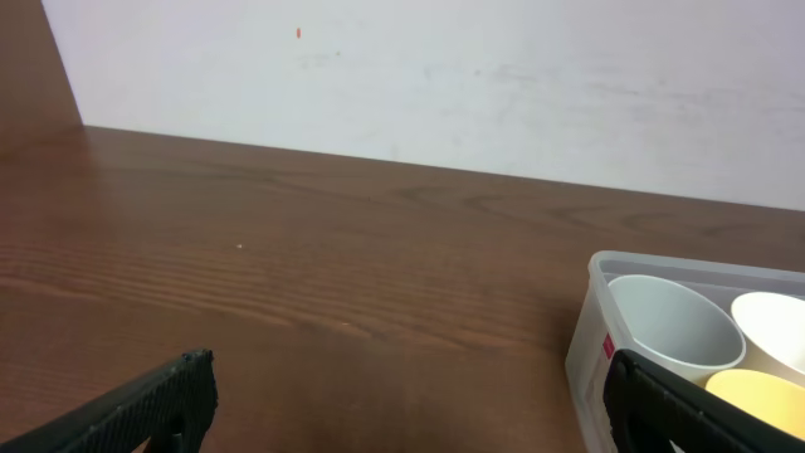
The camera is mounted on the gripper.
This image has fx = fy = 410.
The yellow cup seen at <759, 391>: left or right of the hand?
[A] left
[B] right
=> [B]
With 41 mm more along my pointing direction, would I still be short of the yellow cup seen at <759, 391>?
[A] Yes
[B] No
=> [A]
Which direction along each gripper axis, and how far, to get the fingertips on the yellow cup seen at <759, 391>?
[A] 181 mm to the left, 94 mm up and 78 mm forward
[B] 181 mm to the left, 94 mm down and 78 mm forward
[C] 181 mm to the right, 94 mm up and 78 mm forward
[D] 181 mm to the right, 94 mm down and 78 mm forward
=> [D]
